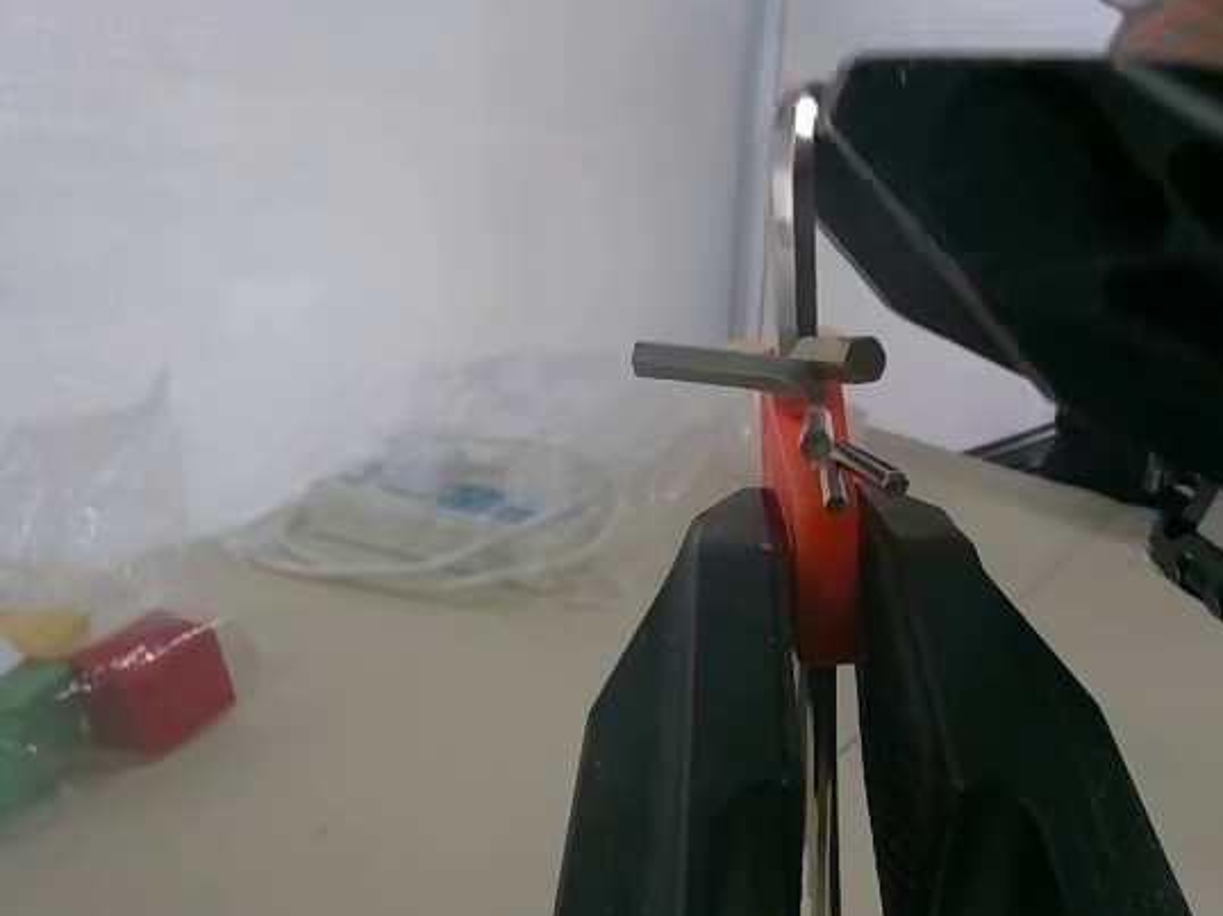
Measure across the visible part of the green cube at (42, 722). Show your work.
Physical span: about 5.2 cm
Edges: (42, 662), (42, 796)
Span in pixels = 796 - 662 = 134 px
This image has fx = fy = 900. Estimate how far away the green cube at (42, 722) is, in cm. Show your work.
Depth = focal length * physical span / span in pixels = 900 * 5.2 / 134 = 34.9 cm
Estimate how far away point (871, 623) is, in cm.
7.9
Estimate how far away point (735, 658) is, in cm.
6.6
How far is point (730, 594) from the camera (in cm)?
7.2
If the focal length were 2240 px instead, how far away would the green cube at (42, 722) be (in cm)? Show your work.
Depth = focal length * physical span / span in pixels = 2240 * 5.2 / 134 = 86.9 cm
